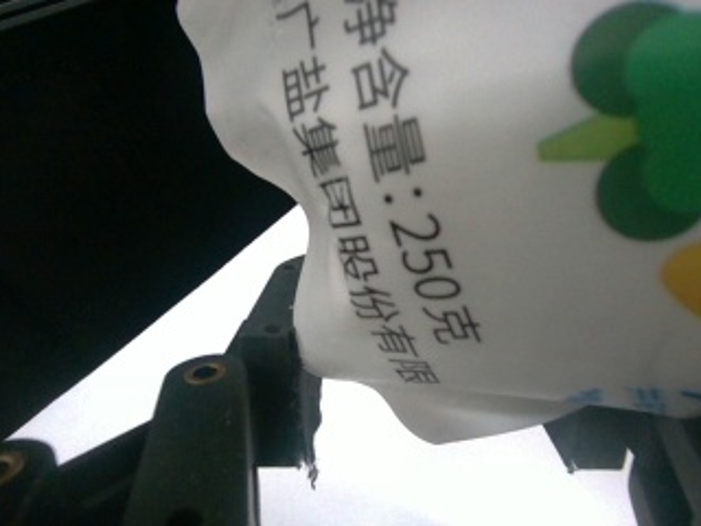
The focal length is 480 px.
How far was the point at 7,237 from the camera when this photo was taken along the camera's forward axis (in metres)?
0.827

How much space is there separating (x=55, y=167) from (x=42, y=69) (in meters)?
0.163

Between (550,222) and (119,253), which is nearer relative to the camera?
(550,222)

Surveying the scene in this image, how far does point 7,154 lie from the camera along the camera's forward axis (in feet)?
2.662

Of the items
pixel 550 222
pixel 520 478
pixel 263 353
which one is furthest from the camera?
pixel 520 478

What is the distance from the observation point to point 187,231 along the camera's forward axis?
1008mm

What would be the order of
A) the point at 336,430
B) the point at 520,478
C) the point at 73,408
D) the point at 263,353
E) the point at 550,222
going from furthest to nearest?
the point at 73,408
the point at 336,430
the point at 520,478
the point at 263,353
the point at 550,222

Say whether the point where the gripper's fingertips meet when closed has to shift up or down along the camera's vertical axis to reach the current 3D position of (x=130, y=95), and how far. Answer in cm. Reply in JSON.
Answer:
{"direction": "up", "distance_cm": 31.8}

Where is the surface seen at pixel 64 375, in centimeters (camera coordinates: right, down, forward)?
(-52.9, 20.9, 91.1)

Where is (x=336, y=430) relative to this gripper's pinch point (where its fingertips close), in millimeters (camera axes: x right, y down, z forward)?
(-22, 73, 114)

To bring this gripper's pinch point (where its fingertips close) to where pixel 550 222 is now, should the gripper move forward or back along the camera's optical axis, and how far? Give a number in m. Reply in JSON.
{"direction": "back", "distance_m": 0.063}

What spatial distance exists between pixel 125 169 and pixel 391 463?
2.890 feet

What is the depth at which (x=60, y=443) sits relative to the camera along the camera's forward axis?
0.319 m

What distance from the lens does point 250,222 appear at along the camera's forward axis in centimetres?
109.0

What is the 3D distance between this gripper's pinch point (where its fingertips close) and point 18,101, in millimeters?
937

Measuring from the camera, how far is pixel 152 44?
91.4 centimetres

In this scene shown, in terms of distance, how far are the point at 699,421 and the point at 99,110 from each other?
1001 millimetres

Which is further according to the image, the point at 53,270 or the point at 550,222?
the point at 53,270

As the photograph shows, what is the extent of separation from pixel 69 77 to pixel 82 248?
29.8 cm

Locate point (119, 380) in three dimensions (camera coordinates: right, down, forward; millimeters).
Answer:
(-167, 85, 355)

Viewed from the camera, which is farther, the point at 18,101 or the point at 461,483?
the point at 18,101

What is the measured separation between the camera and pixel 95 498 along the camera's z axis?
0.062 m

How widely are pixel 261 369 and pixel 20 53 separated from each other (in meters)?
0.963

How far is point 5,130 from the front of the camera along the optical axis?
806 millimetres

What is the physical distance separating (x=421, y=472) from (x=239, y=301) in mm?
229

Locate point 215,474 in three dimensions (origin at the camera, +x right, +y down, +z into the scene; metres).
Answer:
(-0.016, 0.025, 0.056)

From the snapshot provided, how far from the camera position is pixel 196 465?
58 mm
